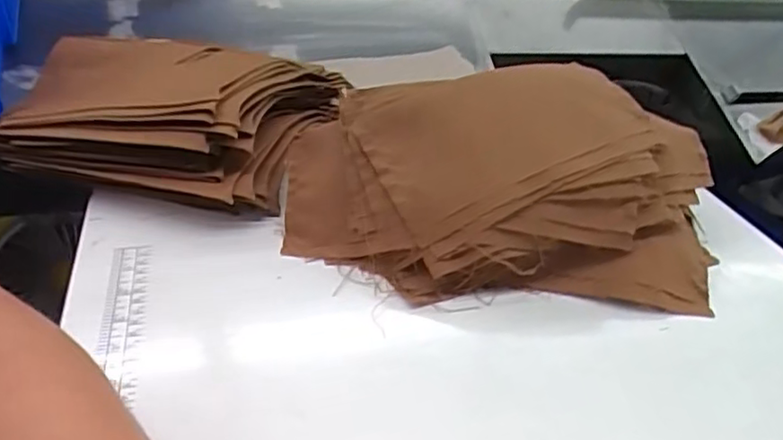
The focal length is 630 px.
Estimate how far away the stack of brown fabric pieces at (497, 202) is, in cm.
46.8
